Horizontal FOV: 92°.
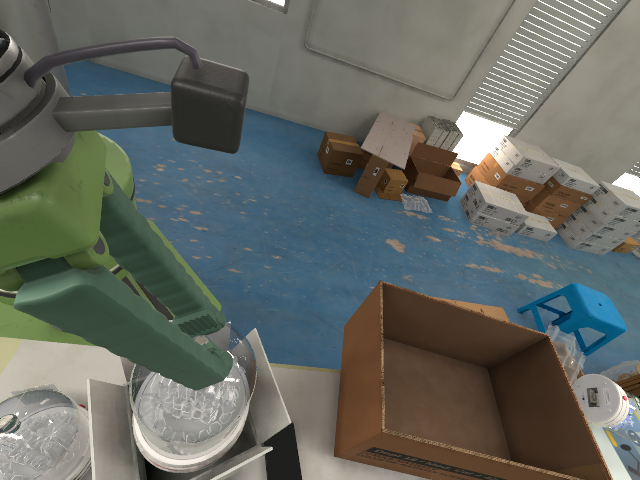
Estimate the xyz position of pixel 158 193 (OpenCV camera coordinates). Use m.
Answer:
(-1.073, -0.309, 2.055)

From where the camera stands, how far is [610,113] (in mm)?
3367

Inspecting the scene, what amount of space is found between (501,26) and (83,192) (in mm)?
3653

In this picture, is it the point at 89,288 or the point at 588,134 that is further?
the point at 588,134

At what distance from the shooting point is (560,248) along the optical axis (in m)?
3.351

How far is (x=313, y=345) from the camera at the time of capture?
1685 mm

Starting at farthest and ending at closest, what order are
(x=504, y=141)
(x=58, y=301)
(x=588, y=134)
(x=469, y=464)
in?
(x=588, y=134), (x=504, y=141), (x=469, y=464), (x=58, y=301)

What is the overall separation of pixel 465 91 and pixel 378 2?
123.4cm

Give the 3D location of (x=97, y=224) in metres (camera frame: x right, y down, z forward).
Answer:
(-0.088, -0.006, 0.122)

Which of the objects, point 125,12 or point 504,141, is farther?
point 504,141

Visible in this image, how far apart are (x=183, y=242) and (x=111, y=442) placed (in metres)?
1.593

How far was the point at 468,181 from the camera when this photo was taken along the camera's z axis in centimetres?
366.3

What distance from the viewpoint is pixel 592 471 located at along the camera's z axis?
25.29 inches

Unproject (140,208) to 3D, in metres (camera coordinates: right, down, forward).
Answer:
(-1.118, -0.196, 1.927)

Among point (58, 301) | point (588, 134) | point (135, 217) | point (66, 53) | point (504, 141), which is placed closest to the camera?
point (66, 53)

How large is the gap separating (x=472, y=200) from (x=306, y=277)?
207.7 centimetres

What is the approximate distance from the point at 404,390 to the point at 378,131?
8.121 feet

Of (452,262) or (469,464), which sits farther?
(452,262)

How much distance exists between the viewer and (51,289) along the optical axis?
121 mm

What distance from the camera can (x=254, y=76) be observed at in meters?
2.992

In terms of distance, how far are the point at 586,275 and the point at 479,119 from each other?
6.452 ft

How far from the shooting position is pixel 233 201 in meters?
2.230

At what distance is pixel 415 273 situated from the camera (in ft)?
7.669
